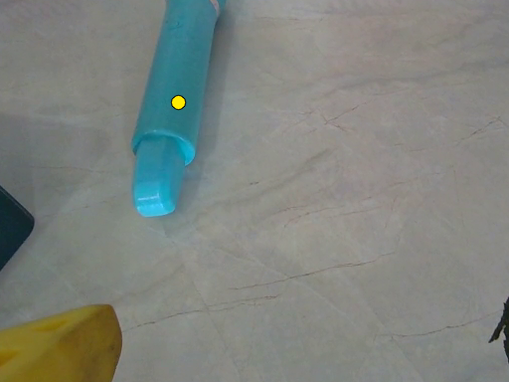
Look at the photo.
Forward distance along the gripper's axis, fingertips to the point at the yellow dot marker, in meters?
Approximately 0.136 m
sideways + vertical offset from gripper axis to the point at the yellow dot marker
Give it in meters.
0.071 m to the left / 0.017 m up
